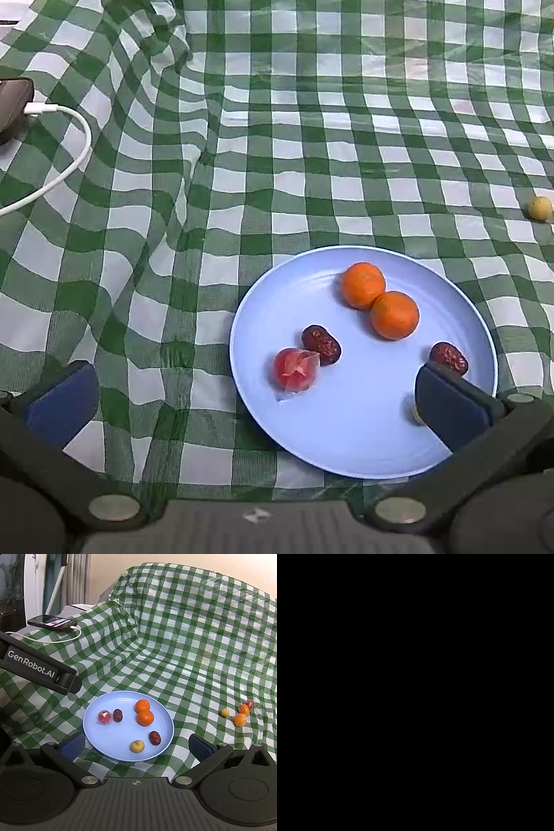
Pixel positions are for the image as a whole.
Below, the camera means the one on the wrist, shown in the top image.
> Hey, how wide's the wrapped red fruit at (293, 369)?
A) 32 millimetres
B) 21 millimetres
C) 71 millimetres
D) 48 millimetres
A) 32 millimetres
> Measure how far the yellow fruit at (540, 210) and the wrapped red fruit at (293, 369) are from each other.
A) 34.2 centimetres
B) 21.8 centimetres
A) 34.2 centimetres
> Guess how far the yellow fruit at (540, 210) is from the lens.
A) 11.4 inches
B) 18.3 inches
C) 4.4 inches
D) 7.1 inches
B) 18.3 inches
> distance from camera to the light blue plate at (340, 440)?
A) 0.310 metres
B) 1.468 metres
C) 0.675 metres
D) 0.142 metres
A) 0.310 metres
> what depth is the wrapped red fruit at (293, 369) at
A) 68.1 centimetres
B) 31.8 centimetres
B) 31.8 centimetres
